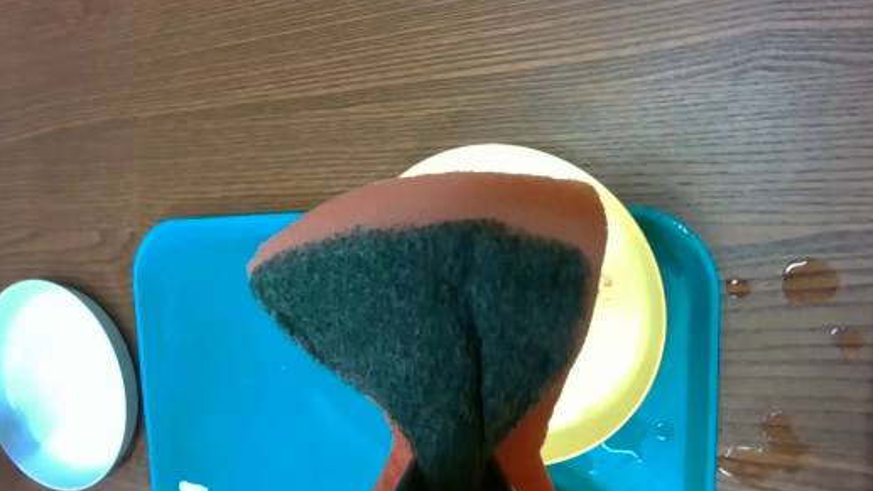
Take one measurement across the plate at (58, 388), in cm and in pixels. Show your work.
Actual span ≈ 18.6 cm
Edge pixels: (23, 283), (90, 484)
Span in the image = √((90 − 23)² + (484 − 283)²) = 212 px
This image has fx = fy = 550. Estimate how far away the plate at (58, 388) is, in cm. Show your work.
Depth = focal length × actual span ÷ span in the image = 550 × 18.6 ÷ 212 = 48.3 cm
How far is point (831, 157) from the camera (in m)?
0.269
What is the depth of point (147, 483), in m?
0.465
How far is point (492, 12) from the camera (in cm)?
32.0
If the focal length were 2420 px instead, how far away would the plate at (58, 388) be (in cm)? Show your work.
Depth = focal length × actual span ÷ span in the image = 2420 × 18.6 ÷ 212 = 212.3 cm
